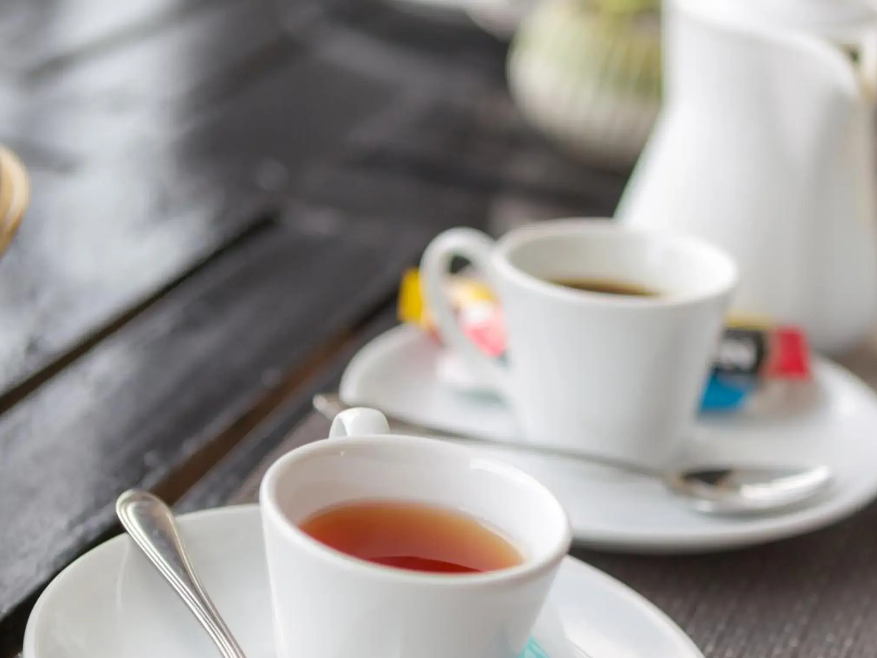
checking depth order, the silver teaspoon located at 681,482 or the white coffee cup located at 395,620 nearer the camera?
Looks like the white coffee cup.
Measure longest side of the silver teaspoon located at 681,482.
That's around 14.3cm.
